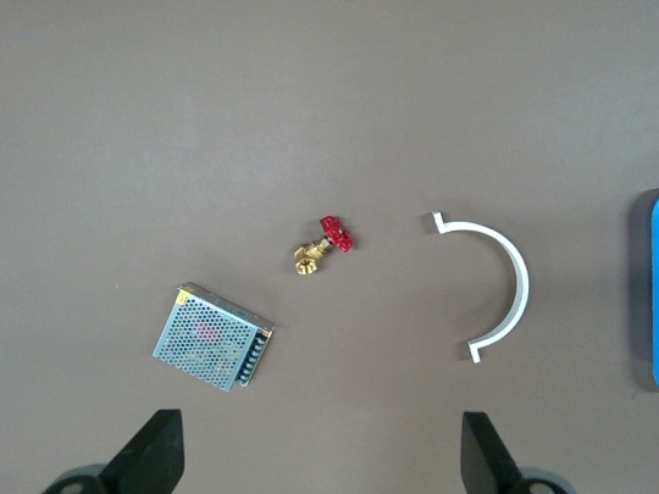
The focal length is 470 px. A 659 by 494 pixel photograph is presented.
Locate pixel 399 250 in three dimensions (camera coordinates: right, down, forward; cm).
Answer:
(9.0, 0.5, 60.5)

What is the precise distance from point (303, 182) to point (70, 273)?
34.2 centimetres

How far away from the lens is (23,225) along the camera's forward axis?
0.649 meters

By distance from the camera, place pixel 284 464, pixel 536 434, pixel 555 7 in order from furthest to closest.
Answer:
pixel 284 464 > pixel 536 434 > pixel 555 7

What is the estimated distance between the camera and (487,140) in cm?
57.8

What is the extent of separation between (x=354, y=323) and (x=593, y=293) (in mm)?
311

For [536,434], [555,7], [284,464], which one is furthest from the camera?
[284,464]

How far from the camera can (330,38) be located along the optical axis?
58.2 cm

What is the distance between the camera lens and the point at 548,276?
1.938 feet

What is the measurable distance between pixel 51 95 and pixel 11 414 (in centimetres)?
44.8

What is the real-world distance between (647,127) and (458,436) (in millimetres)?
461

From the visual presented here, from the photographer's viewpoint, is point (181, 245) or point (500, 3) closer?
point (500, 3)

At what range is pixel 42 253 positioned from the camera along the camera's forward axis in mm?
652

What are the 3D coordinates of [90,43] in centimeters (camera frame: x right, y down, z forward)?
(-29.9, -25.6, 61.1)

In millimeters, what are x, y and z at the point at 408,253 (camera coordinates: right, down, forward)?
(101, 8, 604)

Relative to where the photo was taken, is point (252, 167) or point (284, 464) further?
point (284, 464)

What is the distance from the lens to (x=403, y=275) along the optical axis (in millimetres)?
608

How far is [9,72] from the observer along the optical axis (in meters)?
0.626

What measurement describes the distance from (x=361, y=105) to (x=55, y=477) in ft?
2.234

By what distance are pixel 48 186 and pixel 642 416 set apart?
2.777ft

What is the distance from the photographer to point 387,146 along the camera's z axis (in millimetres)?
591

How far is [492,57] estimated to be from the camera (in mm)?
566

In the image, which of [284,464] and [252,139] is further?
[284,464]
